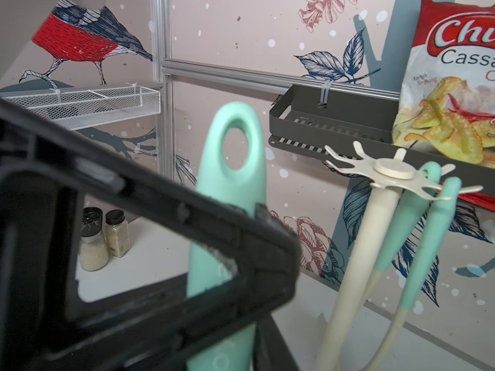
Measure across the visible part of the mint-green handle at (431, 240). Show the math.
Actual size ≈ 11.2 cm
Opposite edges: (409, 309), (453, 176)
Apparent size = √((453 − 409)² + (309 − 176)²) = 140 px
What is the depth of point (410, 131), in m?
0.353
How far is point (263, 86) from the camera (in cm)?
55.9
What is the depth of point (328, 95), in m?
0.480
